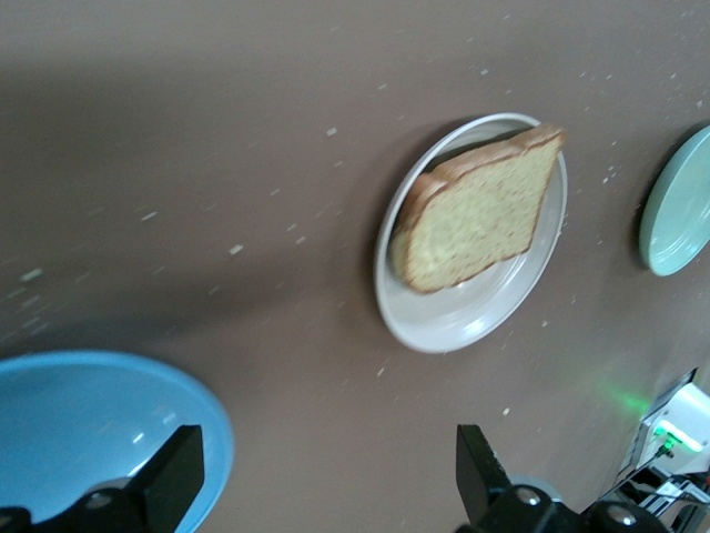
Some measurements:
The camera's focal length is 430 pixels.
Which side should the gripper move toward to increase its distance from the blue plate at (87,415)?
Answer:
right
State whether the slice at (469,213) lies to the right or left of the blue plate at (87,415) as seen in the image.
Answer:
right
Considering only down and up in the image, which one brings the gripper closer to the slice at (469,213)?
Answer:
up
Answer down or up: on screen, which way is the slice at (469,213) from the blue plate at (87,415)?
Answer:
up
